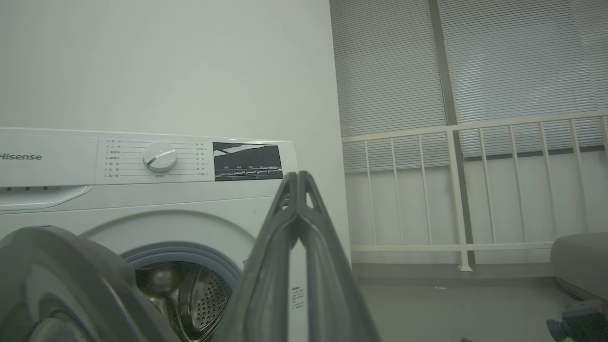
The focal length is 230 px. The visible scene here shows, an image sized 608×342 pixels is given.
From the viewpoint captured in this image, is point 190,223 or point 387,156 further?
point 387,156

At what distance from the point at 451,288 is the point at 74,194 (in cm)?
179.1

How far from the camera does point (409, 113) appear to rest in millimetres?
1462

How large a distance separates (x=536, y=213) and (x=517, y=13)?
1193 mm

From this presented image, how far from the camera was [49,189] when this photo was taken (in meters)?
0.347

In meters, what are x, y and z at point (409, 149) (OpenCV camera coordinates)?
(0.674, -0.090, 1.467)

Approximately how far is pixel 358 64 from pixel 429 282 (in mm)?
1492

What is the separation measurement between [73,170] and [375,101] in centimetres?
148.9

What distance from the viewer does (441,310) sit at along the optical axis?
1.178m

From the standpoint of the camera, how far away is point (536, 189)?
1279 mm

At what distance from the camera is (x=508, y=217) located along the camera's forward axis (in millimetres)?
1329

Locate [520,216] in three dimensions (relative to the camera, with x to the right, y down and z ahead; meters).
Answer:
(1.274, 0.310, 1.311)

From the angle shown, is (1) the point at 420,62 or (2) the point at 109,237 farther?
(1) the point at 420,62

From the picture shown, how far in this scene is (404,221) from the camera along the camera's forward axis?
1450mm

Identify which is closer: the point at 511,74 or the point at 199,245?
the point at 199,245

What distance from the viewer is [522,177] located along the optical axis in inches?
51.15

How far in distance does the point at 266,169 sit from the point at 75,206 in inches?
13.07

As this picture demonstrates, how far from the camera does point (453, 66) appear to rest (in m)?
1.393

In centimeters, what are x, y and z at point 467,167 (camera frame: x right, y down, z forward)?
(99.4, 2.6, 138.9)

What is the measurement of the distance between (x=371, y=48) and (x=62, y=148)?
5.279ft

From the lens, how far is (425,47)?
1.431m
